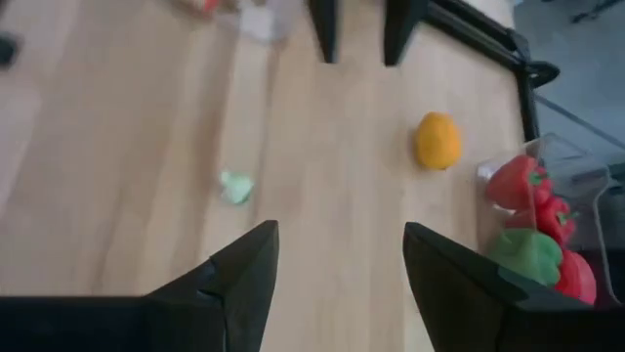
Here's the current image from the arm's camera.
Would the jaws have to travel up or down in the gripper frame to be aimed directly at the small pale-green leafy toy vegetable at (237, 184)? Down.
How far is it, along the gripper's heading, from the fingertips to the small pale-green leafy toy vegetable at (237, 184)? Approx. 0.194 m.
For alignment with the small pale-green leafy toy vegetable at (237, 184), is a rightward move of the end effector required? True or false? False.
